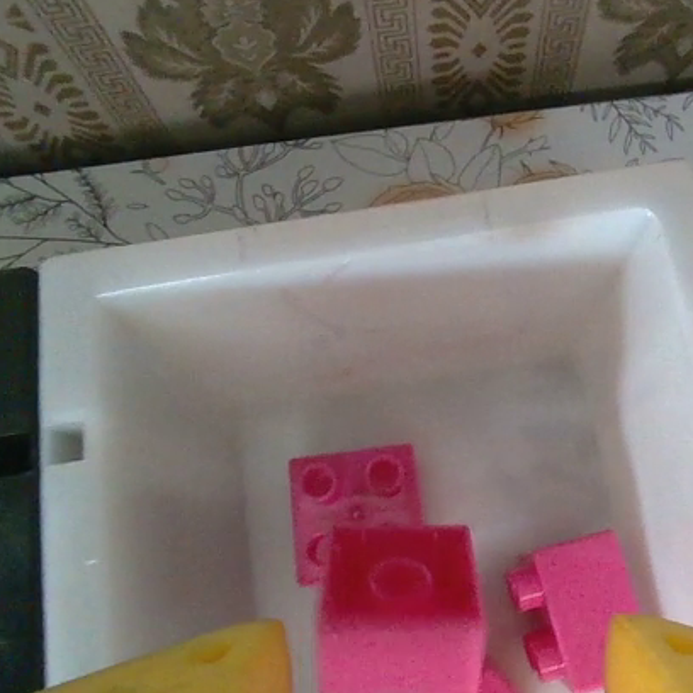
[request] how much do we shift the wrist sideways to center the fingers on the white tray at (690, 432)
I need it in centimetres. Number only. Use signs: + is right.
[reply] +4.5
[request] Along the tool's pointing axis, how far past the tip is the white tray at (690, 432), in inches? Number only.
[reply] 1.5
